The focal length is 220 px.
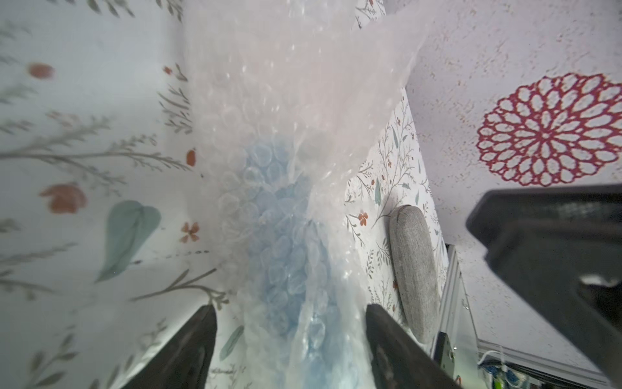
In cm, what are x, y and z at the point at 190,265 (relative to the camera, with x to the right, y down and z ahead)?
(-5.4, 3.5, 11.1)

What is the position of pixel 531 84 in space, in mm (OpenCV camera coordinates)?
(369, -159, 341)

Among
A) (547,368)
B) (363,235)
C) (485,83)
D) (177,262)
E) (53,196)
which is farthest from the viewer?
(547,368)

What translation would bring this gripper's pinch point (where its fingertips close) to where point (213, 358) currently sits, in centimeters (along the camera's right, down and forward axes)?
(-4.4, 3.1, 1.9)

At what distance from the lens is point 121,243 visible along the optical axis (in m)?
0.093

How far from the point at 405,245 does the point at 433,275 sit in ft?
0.206

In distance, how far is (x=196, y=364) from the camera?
0.079 metres

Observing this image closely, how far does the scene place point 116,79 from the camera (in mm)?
99

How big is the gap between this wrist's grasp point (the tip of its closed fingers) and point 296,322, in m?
0.006

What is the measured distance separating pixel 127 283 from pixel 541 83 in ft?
1.789

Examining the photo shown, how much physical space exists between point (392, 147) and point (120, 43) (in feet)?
1.006

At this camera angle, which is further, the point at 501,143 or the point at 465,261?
the point at 465,261

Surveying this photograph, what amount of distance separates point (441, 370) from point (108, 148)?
0.463ft

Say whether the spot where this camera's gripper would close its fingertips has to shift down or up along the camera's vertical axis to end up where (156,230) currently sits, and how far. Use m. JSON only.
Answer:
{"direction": "up", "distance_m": 0.034}

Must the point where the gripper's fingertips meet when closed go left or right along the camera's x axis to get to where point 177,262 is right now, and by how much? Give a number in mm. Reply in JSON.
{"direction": "left", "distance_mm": 59}

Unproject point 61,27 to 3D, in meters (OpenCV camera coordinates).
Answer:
(-0.096, -0.063, 0.088)

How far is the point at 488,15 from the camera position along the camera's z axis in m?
0.337

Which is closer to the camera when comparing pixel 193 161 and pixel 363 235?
pixel 193 161

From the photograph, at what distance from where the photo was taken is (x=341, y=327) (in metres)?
0.095

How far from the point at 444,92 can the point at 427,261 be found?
0.321m

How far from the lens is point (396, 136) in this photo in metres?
0.330

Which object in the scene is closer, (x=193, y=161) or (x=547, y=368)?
(x=193, y=161)

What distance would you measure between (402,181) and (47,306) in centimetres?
35.6

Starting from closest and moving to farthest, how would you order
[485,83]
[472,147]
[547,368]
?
[485,83] → [472,147] → [547,368]

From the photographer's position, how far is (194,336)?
0.075m

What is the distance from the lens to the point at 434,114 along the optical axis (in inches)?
17.10

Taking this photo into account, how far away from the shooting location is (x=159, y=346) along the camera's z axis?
0.099 metres
